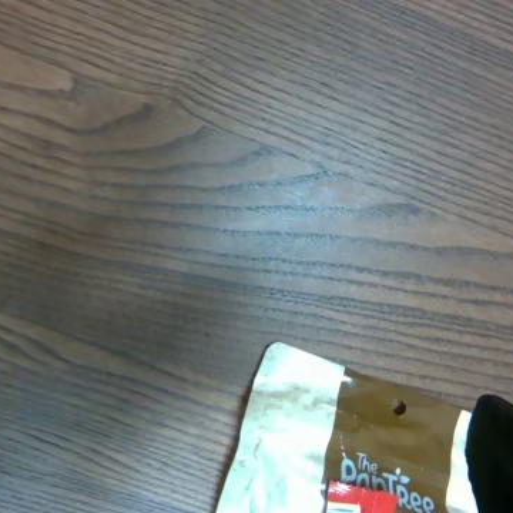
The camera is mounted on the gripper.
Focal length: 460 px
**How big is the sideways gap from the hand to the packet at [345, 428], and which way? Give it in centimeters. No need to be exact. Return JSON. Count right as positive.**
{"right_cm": 7}

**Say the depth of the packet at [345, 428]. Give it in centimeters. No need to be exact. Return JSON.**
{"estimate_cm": 24}

